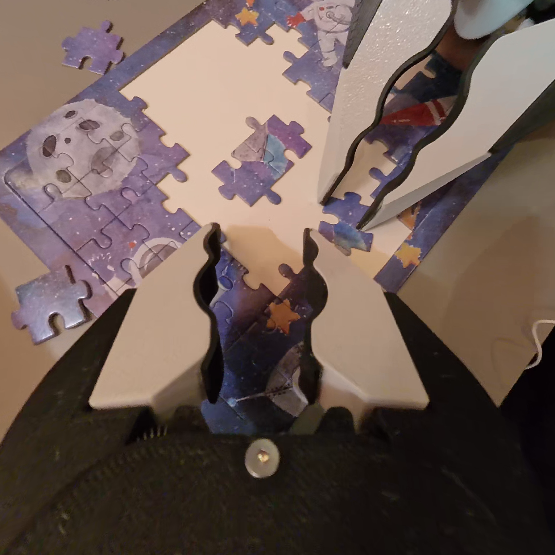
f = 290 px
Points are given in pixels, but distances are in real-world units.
dist point [401, 307] to point [41, 50]: 25.1 cm
nearest to cam (point [401, 307]|point [219, 146]): Point [401, 307]
viewer distance to point [152, 8]: 18.2 cm
point [41, 50] depth estimate: 16.8 cm
distance from camera to point [253, 281]: 15.7 cm
measured depth of point [317, 382]: 7.6 cm
point [384, 346] z-depth: 7.8 cm
